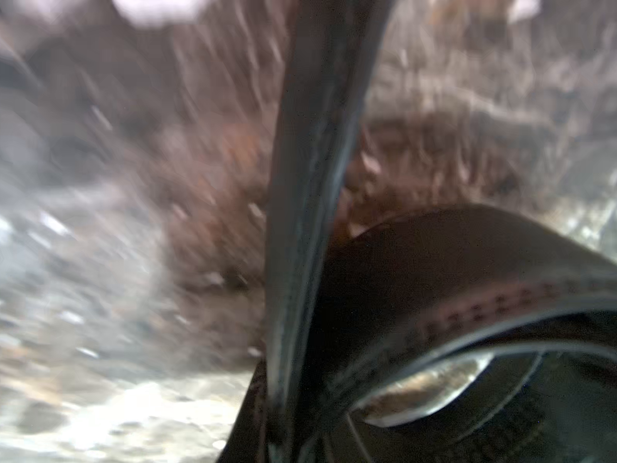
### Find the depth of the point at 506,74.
3 inches.

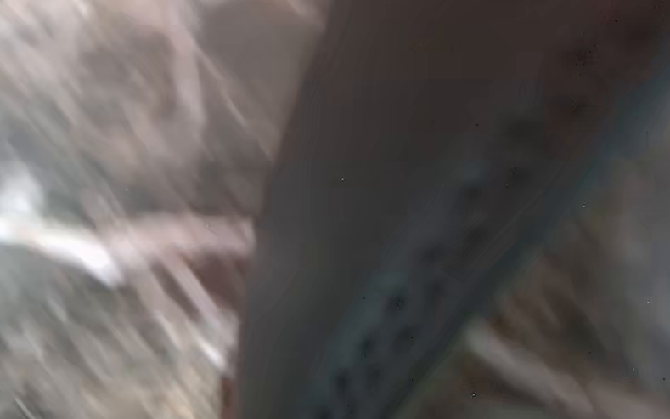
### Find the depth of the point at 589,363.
3 inches.

